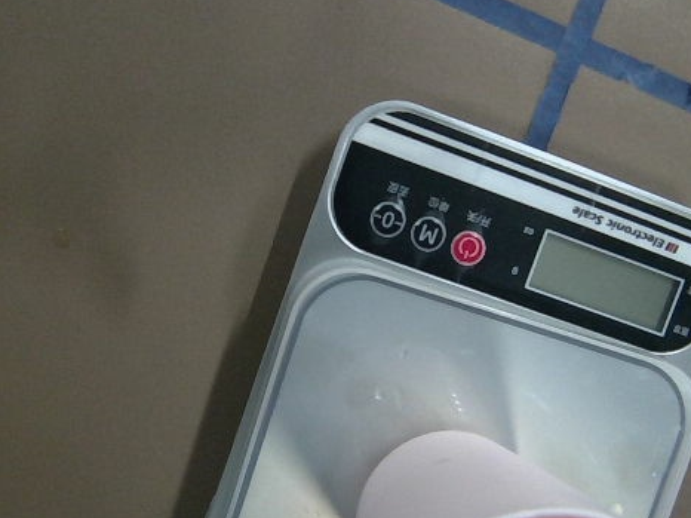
If I'm looking through this camera, how far away is the spot at pixel [412, 226]?
Options: 231 millimeters | 128 millimeters
231 millimeters
depth from camera for the spot at pixel [574, 302]
Options: 748 millimeters | 1322 millimeters | 423 millimeters | 239 millimeters
239 millimeters
Between the spot at pixel [58, 101] and the spot at pixel [574, 302], how far is it?
Options: 190 millimeters | 106 millimeters
190 millimeters
The spot at pixel [104, 186] is how far from the camera?
Options: 57 millimeters | 117 millimeters | 240 millimeters
240 millimeters
Tell me the distance between the camera and the spot at pixel [106, 374].
Options: 371 millimeters | 246 millimeters | 162 millimeters
246 millimeters
Let me know whether the spot at pixel [190, 195] is farther from the camera than 110 millimeters.
Options: Yes | No
Yes
How far does the spot at pixel [58, 101] lie from the point of view of this shot?
Options: 236 millimeters | 144 millimeters | 54 millimeters | 88 millimeters
236 millimeters
How far does the camera sit from the spot at pixel [119, 104]?
Options: 238 millimeters | 122 millimeters
238 millimeters
